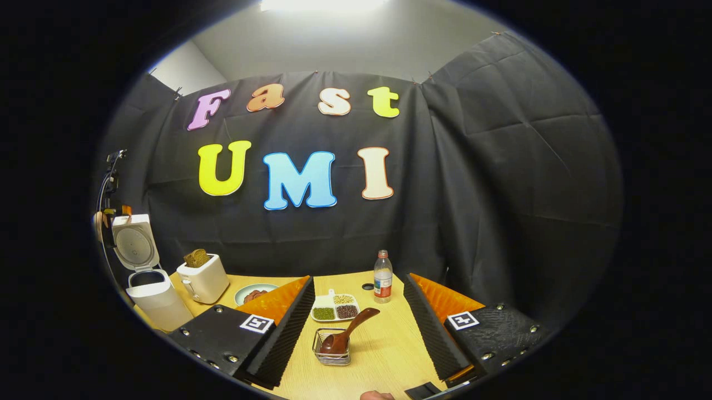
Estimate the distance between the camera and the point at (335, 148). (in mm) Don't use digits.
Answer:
Eight hundred forty-four millimetres.
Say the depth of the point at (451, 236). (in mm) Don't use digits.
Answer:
Seven hundred thirteen millimetres.
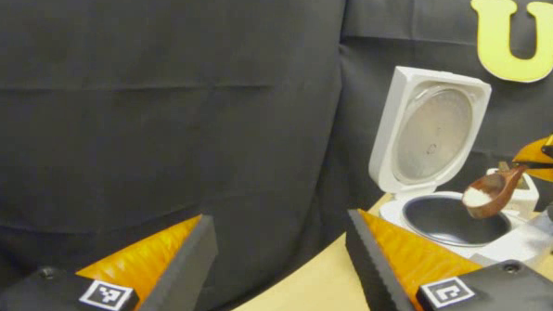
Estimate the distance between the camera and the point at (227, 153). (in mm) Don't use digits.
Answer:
Eight hundred sixty-six millimetres.
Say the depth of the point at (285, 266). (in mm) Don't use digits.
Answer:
One thousand two hundred sixty-five millimetres.
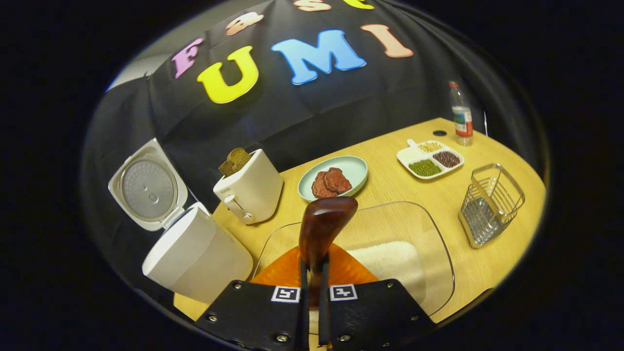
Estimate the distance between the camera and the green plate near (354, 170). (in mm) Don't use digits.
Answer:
Four hundred twenty-five millimetres.
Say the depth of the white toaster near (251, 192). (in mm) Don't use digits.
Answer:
Three hundred seventy-three millimetres.
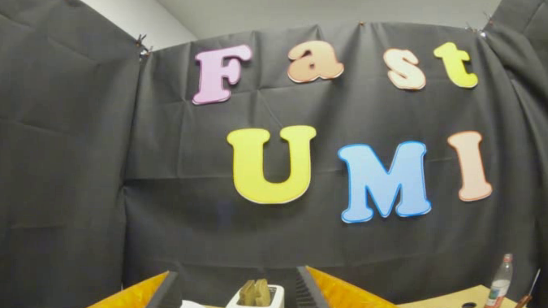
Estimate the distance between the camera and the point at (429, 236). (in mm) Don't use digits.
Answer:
Eight hundred one millimetres.
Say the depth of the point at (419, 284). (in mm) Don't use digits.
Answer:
Seven hundred forty-seven millimetres.
